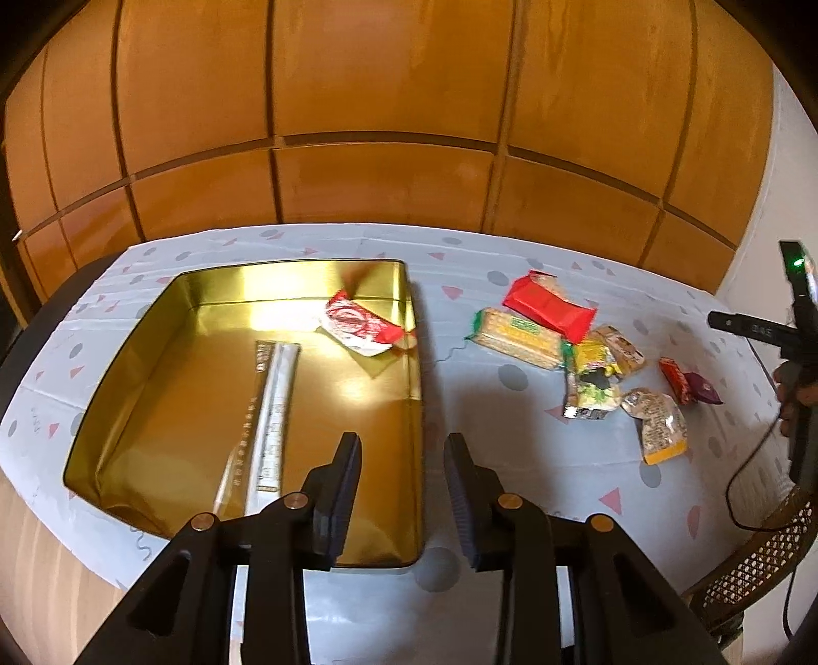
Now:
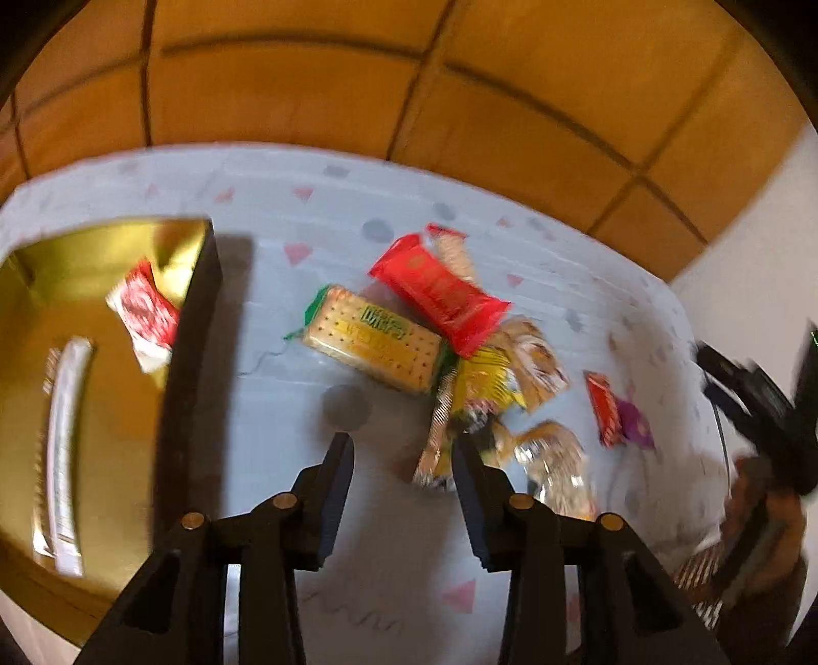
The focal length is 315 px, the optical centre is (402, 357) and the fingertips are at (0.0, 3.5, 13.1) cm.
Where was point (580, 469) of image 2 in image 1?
[670, 410]
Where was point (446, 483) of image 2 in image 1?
[589, 409]
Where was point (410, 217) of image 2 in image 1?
[516, 268]
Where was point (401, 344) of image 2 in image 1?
[538, 338]
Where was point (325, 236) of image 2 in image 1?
[466, 282]
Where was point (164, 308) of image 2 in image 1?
[376, 318]
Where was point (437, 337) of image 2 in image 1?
[557, 334]
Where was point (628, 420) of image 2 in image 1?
[696, 385]
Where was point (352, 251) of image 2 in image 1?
[488, 291]
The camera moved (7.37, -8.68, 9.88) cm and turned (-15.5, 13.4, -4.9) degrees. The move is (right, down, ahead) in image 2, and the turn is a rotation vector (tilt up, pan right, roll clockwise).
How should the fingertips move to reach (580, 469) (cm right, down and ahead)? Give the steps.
Same point in image 1: (670, 410)
Lens distortion: noticeable, but triangulation still works here
Without the rotation = (670, 410) rotated by (15.5, -13.4, 4.9) degrees = (559, 339)
Parallax in y = 339 − 469 = -130 px
Pixels from centre = 339 − 357 = -18 px
Depth = (focal length × move down − pixels from centre × move ahead) ÷ parallax = (315 × (-8.68) − (-18) × 9.88) ÷ (-130) = (-2734.2 − (-177.84)) ÷ (-130) = -2556.36 ÷ (-130) = 19.7 cm
Right of the camera ≈ 13.2 cm
Down from the camera ≈ 8.3 cm
From the fingertips = (right, down, depth) − fingertips = (13.2, 8.3, 19.7) − (0.0, 3.5, 13.1) = (13.2, 4.8, 6.6) cm
Between the fingers? no
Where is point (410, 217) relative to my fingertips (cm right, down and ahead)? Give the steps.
Same point in image 1: (516, 268)
Lens distortion: too large to triangulate
Depth by eye ≈ 31.0 cm
Right of the camera ≈ 0.8 cm
Down from the camera ≈ -14.8 cm
From the fingertips = (right, down, depth) − fingertips = (0.8, -14.8, 31.0) − (0.0, 3.5, 13.1) = (0.8, -18.3, 17.9) cm
Between the fingers? no
